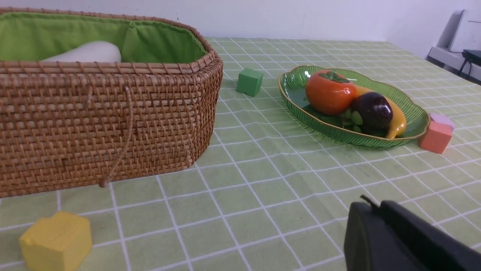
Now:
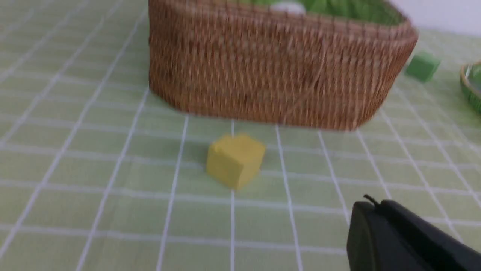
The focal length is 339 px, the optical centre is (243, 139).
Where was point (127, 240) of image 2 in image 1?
out of view
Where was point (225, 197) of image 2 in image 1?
out of view
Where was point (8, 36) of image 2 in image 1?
out of view
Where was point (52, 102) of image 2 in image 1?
out of view
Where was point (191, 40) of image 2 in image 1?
out of view
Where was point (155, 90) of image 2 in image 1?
out of view
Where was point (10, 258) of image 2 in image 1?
out of view
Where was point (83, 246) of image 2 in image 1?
out of view
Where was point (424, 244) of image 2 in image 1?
on the gripper
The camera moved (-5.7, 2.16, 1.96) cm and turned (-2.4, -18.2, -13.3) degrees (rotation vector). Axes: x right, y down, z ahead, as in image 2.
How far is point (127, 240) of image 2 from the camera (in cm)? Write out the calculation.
Match in image 1: out of view, so can't triangulate
Depth by eye ~ 22.6 cm
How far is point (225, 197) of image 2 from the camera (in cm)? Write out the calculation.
Match in image 1: out of view, so can't triangulate
Depth by eye ~ 27.7 cm
